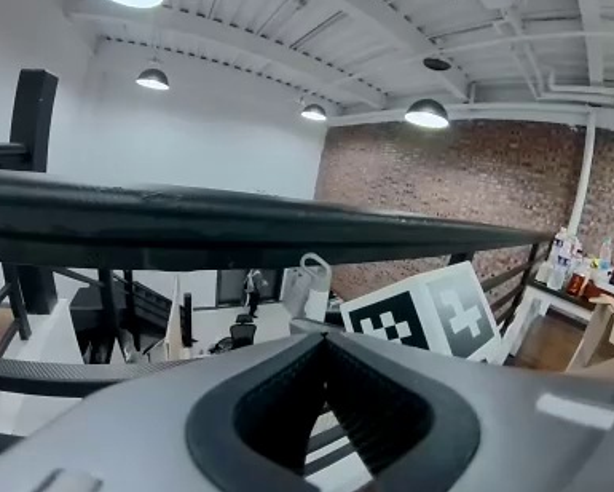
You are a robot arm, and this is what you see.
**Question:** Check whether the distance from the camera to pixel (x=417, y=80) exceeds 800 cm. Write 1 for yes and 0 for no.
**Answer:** 0

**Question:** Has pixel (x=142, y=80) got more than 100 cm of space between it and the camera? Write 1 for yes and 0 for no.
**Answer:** 1

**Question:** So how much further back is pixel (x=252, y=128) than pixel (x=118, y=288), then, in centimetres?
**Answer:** 139 cm

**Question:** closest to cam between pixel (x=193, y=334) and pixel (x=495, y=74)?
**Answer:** Pixel (x=495, y=74)

